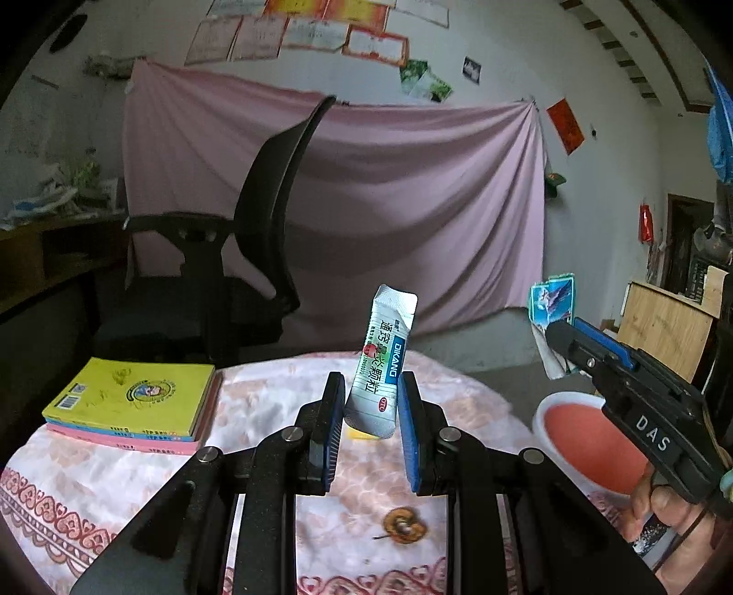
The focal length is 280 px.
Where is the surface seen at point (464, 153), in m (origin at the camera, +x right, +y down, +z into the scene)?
(0.418, -0.674, 1.037)

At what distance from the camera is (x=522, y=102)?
1.04 metres

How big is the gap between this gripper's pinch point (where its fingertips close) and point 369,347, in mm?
17

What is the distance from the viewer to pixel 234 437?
20.6cm

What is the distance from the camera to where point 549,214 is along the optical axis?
1303 millimetres

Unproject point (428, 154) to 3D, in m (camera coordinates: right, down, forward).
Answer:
(0.241, -0.617, 0.990)

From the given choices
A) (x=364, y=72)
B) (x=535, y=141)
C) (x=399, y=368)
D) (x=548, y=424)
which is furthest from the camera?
(x=535, y=141)

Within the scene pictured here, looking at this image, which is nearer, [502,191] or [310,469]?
[310,469]

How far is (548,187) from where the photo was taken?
116.9 centimetres

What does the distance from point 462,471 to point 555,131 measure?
1.92 metres

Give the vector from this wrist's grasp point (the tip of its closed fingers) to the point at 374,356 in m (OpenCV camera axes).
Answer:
(0.003, -0.013, -0.001)

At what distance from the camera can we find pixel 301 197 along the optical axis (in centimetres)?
89.3

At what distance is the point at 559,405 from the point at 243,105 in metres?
1.20

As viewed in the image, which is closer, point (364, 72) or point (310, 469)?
point (310, 469)

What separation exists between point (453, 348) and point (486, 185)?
2.615 ft

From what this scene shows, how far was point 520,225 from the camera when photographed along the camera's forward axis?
3.932 feet

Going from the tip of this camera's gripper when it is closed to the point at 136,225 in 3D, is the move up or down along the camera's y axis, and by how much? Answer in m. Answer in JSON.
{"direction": "up", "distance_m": 0.150}

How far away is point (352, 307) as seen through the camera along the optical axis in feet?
3.52

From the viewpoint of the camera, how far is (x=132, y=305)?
1.546ft

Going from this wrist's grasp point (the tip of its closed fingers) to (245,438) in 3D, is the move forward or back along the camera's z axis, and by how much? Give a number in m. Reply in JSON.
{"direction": "forward", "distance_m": 0.079}

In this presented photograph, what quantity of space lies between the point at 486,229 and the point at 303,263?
79.1 centimetres

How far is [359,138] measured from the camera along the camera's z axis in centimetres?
87.7

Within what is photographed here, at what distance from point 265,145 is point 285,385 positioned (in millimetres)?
793

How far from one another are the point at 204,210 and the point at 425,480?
98.3 centimetres

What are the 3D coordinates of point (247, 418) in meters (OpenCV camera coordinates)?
(-0.113, 0.103, 0.234)

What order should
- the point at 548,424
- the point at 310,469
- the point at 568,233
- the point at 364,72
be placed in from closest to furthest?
the point at 310,469 → the point at 548,424 → the point at 364,72 → the point at 568,233
